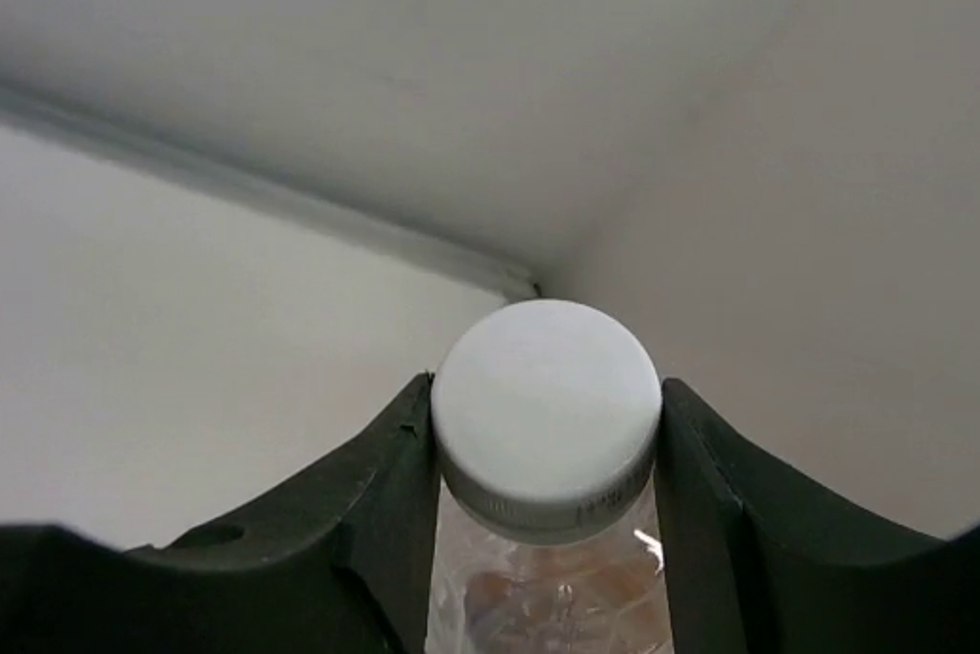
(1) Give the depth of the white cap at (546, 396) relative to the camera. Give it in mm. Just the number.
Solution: 126
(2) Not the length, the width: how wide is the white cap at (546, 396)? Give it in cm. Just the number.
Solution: 3.7
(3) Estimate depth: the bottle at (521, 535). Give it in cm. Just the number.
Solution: 12.2
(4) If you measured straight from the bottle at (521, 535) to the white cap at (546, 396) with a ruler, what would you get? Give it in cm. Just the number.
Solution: 2.3
